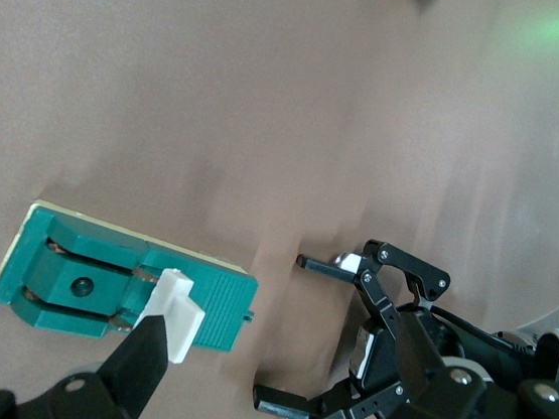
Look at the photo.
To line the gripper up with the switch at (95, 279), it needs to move 8.0 cm left.
